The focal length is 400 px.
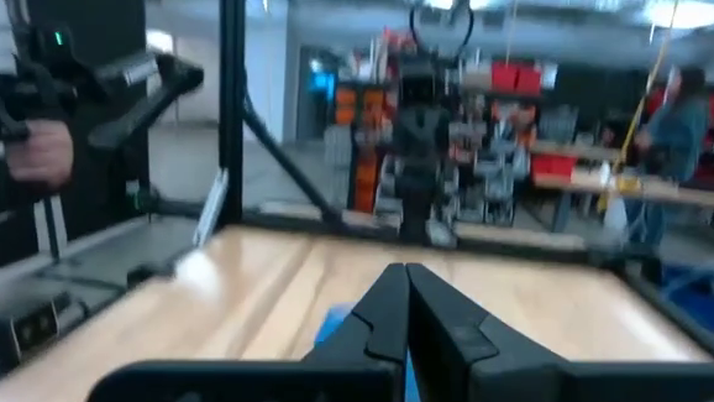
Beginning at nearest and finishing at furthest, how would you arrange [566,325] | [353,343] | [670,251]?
[353,343] < [566,325] < [670,251]

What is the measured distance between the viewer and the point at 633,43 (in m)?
3.94

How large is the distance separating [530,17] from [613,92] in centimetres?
111.1

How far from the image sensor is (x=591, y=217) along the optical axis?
3331 millimetres

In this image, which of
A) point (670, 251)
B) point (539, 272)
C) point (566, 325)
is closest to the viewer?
point (566, 325)

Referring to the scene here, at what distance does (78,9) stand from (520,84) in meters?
2.65

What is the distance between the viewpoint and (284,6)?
439.8 cm

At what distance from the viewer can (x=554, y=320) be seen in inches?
21.25

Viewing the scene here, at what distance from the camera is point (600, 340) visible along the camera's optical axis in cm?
50.2

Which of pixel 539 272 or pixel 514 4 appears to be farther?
pixel 514 4

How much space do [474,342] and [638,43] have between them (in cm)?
502.6

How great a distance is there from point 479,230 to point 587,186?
178.7 cm

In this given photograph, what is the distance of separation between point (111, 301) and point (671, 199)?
270.0 centimetres

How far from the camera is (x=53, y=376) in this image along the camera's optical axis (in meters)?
0.36

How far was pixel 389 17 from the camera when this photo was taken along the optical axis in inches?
171.72

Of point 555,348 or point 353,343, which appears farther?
point 555,348

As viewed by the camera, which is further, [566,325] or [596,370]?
[566,325]

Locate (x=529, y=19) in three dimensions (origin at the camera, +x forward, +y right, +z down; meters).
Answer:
(4.060, 1.757, -1.850)

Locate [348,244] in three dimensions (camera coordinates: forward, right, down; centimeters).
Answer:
(75.7, -1.5, 8.2)

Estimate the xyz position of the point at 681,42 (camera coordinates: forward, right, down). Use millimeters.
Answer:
(3893, 3208, -1564)

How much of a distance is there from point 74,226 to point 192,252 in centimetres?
254.0

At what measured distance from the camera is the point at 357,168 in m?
2.84

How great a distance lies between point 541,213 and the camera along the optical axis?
2590mm
